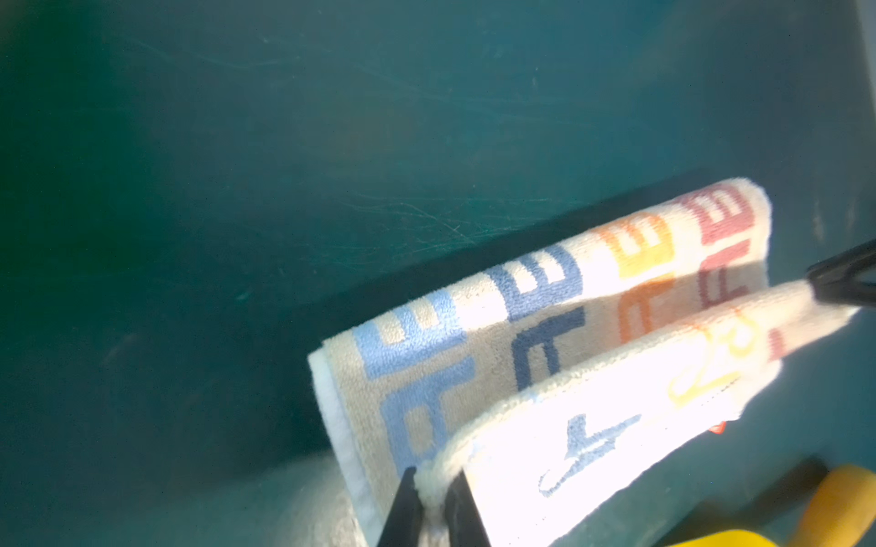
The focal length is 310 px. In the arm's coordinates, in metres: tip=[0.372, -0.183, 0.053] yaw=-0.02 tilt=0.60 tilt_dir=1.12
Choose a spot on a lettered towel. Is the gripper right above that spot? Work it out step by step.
Lettered towel: pixel (409, 374)
Spot straight below the gripper: (431, 461)
Error right in the image ~ -0.002 m
Error up in the image ~ 0.021 m
Image right, in the arm's axes = (cos(yaw), sin(yaw)) = (cos(-0.02), sin(-0.02)) = (1.000, -0.020)
Image up, in the arm's axes = (-sin(yaw), cos(yaw)) = (0.020, 1.000)
Move = error right * image right + error up * image up = -0.002 * (1.000, -0.020) + 0.021 * (0.020, 1.000) = (-0.002, 0.021) m
Target = tip + move = (0.372, -0.183) + (-0.002, 0.021) = (0.370, -0.162) m
Distance to move = sqrt((-0.002)**2 + 0.021**2) = 0.021 m
Lined up (within 0.02 m)? 0.021 >= 0.02, so no
